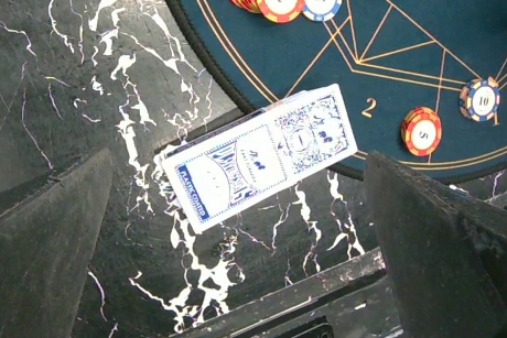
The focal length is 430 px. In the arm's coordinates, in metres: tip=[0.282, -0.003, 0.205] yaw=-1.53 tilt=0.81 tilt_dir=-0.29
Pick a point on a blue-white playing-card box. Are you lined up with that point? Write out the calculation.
Blue-white playing-card box: pixel (236, 165)
Where the gripper would land, going straight down: (157, 104)
Error right in the picture ~ 0.056 m
Error up in the picture ~ -0.047 m
Picture right, in the arm's axes = (cos(yaw), sin(yaw)) = (cos(-1.53), sin(-1.53)) = (0.041, -0.999)
Picture up, in the arm's axes = (-sin(yaw), cos(yaw)) = (0.999, 0.041)
Move = error right * picture right + error up * picture up = 0.056 * (0.041, -0.999) + (-0.047) * (0.999, 0.041) = (-0.045, -0.058) m
Target = tip + move = (0.282, -0.003) + (-0.045, -0.058) = (0.237, -0.061) m
Length of the move = sqrt((-0.045)**2 + (-0.058)**2) = 0.073 m
Lined up (within 0.02 m)? 0.073 >= 0.02, so no
